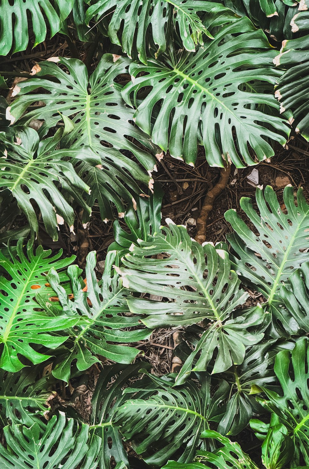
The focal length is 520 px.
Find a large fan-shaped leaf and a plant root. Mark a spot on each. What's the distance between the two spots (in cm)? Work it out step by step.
Large fan-shaped leaf: pixel (212, 99), depth ≈ 158.9 cm
Plant root: pixel (211, 202), depth ≈ 200.2 cm
Offset in the image plane ≈ 29.3 cm
Depth offset = 200.2 - 158.9 = 41.3 cm
Total distance = √(offset in the image plane² + depth offset²) = √(29.3² + 41.3²) = 50.6 cm
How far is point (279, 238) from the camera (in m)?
1.588
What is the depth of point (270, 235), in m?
1.588
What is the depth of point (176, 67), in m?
1.675
